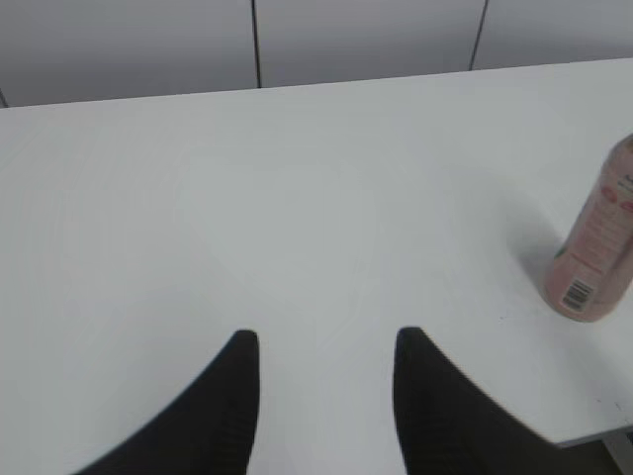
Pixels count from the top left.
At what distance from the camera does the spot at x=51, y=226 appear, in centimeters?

51.4

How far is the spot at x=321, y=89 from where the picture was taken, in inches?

28.6

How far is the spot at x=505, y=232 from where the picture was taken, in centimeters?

52.3

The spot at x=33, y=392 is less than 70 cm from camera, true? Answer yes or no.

yes

